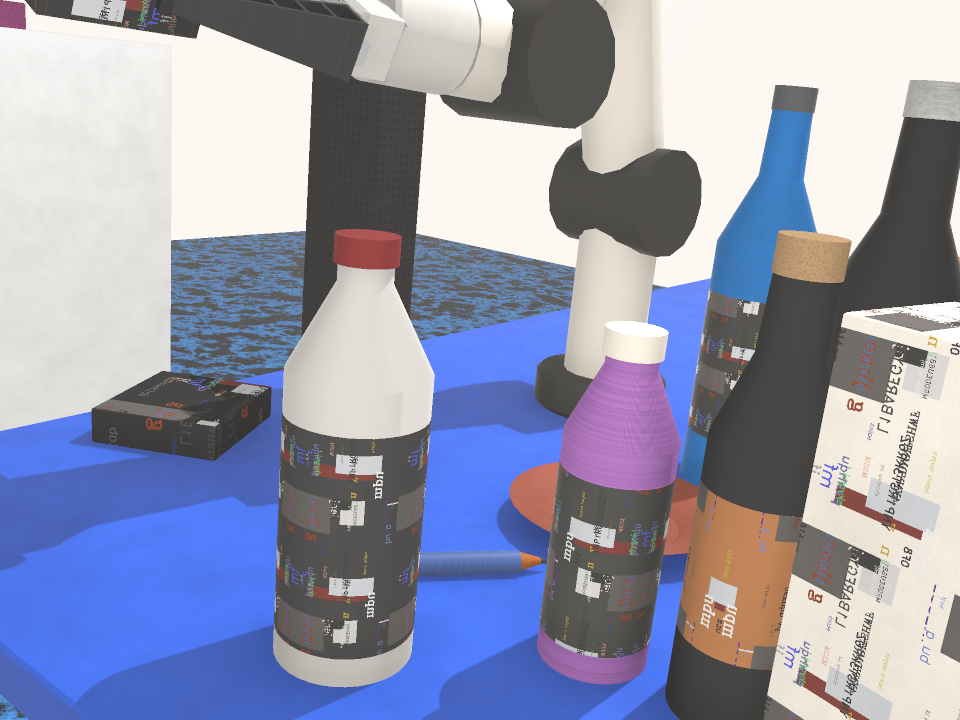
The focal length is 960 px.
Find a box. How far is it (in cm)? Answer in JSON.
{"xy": [182, 415], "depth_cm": 70.7}
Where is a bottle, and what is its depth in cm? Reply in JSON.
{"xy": [352, 476], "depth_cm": 42.4}
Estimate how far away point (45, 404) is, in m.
1.750
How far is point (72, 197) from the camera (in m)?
1.689
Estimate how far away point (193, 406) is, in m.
0.728
